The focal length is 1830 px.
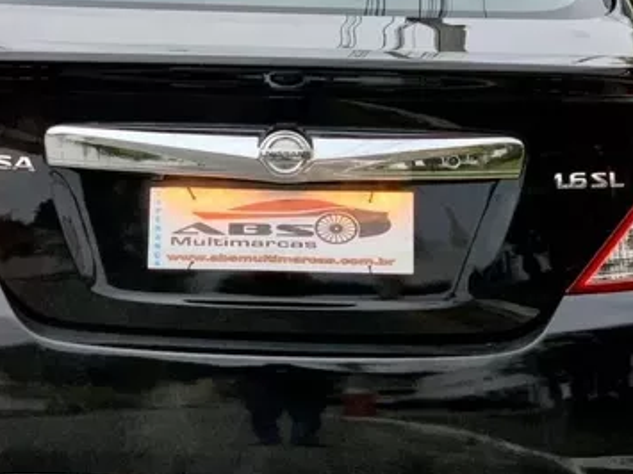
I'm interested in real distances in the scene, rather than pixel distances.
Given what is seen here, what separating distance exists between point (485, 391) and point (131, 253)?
0.66 m

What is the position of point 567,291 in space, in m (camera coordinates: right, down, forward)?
(0.44, 0.10, 3.24)

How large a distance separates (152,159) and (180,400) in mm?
417

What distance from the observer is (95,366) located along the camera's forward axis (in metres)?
3.15

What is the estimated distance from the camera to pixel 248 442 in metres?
3.17

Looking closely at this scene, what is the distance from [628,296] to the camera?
10.7ft

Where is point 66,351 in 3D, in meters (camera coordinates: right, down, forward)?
(-0.43, 0.20, 3.16)

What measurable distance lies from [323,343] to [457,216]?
32cm

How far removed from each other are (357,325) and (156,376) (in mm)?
361

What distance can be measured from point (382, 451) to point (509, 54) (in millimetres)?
747

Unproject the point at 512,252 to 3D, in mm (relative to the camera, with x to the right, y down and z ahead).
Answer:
(343, 26, 3213)

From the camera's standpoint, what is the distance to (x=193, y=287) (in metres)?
3.18

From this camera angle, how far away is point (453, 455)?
3189 millimetres

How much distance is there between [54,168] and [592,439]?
106 cm

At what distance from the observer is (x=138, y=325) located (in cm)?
319

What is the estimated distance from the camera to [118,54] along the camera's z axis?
10.5ft

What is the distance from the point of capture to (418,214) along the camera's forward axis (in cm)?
317

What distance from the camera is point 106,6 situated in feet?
11.9
